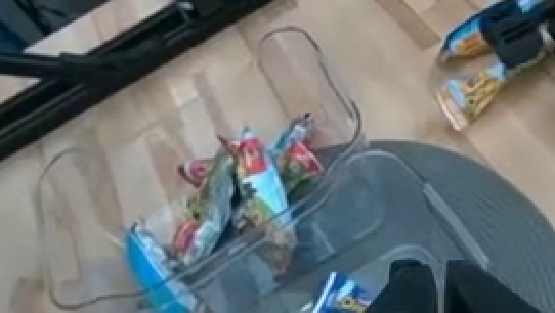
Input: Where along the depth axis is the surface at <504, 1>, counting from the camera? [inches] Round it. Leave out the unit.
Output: 23
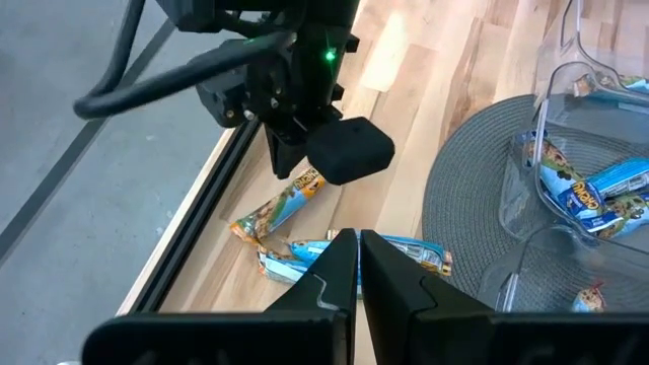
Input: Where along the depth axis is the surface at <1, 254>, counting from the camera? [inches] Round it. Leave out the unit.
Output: 49
